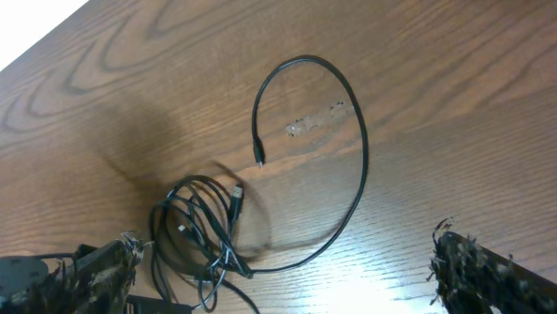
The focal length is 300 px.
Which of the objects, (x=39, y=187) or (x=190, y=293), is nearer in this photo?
(x=190, y=293)

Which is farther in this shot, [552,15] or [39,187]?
[39,187]

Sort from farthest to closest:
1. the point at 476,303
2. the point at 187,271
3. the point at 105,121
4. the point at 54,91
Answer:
1. the point at 54,91
2. the point at 105,121
3. the point at 187,271
4. the point at 476,303

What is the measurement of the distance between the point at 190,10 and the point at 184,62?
66 millimetres

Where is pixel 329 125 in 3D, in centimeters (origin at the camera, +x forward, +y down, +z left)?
(33.4, -3.5, -5.6)

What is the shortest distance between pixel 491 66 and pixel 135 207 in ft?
1.557

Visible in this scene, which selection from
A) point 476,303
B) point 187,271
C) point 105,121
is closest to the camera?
point 476,303

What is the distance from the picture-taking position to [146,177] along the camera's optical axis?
441mm

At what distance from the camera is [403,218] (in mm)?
313

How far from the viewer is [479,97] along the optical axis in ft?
0.919

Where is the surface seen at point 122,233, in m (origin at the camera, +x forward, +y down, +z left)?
(0.468, 0.119, 0.243)

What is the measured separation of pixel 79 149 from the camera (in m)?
0.493

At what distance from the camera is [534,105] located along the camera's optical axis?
0.266 m

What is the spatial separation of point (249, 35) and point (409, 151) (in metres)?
0.225

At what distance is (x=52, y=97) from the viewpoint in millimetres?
509

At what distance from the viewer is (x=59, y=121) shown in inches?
19.97

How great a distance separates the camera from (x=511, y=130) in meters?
0.273

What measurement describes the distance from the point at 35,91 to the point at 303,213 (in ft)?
1.719

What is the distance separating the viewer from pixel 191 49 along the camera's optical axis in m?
0.396

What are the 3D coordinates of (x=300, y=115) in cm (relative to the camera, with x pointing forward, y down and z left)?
(34.6, -4.7, -2.5)

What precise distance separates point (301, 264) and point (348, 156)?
0.139 meters

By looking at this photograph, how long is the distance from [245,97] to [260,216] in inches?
5.79

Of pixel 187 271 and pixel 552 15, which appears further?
pixel 187 271
